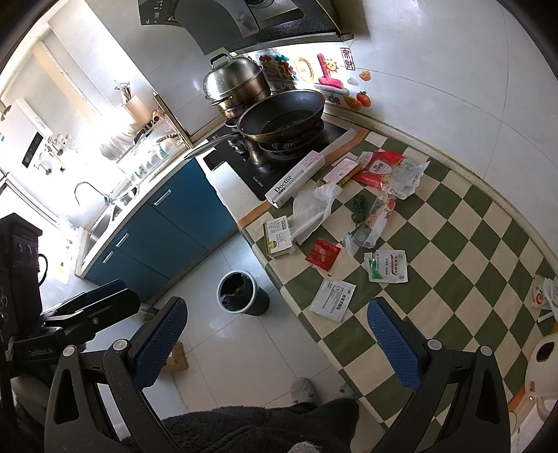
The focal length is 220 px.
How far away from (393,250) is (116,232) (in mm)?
1403

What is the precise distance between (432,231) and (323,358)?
873 millimetres

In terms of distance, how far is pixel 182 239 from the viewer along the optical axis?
138.4 centimetres

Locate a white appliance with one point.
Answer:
(544, 359)

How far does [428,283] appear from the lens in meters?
0.355

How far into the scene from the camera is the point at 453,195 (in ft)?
1.326

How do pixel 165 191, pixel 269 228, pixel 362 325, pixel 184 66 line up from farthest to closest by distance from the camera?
pixel 165 191 > pixel 184 66 > pixel 269 228 > pixel 362 325

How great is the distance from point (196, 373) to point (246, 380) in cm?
38.0

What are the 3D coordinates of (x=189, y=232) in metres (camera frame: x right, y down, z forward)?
(-0.608, -0.039, 1.386)

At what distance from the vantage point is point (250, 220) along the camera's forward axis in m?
0.619

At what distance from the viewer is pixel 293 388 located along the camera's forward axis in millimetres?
921

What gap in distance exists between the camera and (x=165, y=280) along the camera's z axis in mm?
1527

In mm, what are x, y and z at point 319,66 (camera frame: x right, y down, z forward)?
(150, -629, 584)

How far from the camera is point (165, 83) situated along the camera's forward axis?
784 mm

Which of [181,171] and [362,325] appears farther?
[181,171]

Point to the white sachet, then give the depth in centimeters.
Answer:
[332, 299], 42.4 centimeters

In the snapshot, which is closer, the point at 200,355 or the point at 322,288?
the point at 322,288

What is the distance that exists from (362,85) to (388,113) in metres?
0.121

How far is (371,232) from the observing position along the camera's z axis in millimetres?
462
